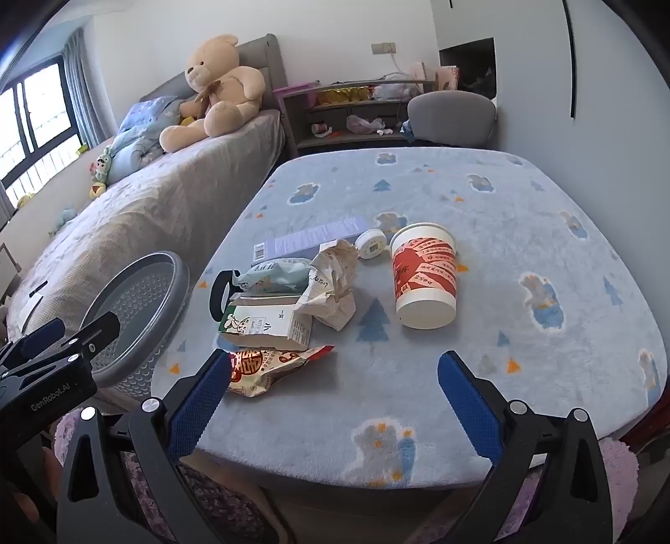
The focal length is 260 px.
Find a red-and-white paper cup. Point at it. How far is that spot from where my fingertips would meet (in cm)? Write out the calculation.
Where the fingertips would meet: pixel (338, 351), depth ≈ 12.9 cm
Red-and-white paper cup: pixel (422, 248), depth ≈ 21.9 cm
Forward = object depth - fingertip depth = 21.9 - 12.9 = 9.0 cm
Right of the fingertips ≈ 7.6 cm
Down from the fingertips ≈ -6.5 cm
Distance = √(forward² + right² + down²) = √(9.0² + 7.6² + (-6.5)²) = 13.5 cm
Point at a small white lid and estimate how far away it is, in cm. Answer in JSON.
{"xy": [371, 242], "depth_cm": 29.3}
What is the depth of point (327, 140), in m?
1.252
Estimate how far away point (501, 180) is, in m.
0.425
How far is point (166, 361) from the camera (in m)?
0.248
